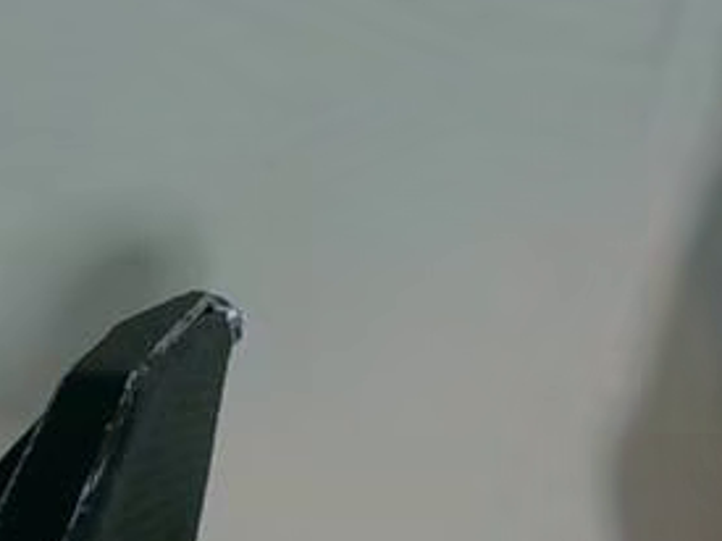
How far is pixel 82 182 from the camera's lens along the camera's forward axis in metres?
0.235

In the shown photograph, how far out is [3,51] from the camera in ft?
0.800

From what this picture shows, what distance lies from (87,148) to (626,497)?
140mm

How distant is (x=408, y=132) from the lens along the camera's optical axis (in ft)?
0.856

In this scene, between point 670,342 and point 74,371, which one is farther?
point 670,342

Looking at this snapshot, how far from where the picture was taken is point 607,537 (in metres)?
0.230

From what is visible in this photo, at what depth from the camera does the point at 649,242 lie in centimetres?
26.6

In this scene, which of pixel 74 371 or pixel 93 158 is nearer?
pixel 74 371

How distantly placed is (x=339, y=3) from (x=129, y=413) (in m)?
0.204

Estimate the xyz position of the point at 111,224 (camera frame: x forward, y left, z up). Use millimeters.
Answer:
(232, 52, 10)

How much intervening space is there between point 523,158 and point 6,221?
12.0 centimetres

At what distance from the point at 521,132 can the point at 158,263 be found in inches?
3.84

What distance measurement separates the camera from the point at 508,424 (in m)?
0.234

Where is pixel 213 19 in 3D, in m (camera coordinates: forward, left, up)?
(0.261, 0.035, 0.061)

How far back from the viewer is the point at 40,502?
0.079 m

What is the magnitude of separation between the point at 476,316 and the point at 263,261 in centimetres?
4.9

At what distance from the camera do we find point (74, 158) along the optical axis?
0.776 ft

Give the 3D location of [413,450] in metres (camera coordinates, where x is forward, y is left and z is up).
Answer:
(0.225, -0.011, -0.037)

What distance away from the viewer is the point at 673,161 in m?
0.279
